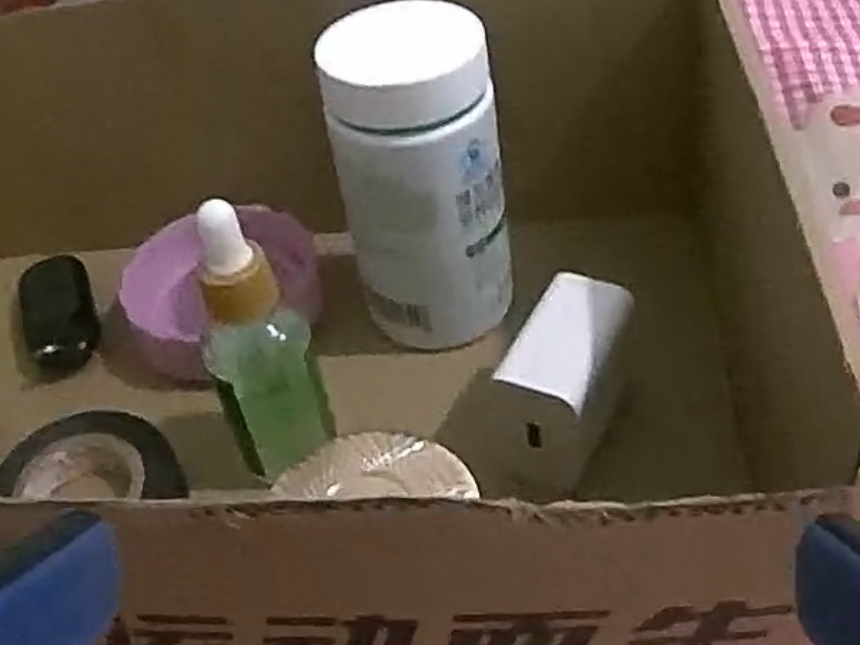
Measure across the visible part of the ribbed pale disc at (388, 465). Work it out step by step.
Actual span: about 4.7 cm
Edges: (295, 465), (465, 465)
Span in the image = 465 - 295 = 170 px
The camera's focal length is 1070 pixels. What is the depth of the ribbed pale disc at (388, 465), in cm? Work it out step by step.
Distance from the camera = focal length * actual span / span in the image = 1070 * 4.7 / 170 = 29.6 cm
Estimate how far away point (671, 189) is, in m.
0.41
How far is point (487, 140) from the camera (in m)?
0.33
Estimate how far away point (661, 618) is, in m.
0.22
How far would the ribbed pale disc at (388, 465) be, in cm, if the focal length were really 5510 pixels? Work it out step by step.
Distance from the camera = focal length * actual span / span in the image = 5510 * 4.7 / 170 = 152.3 cm
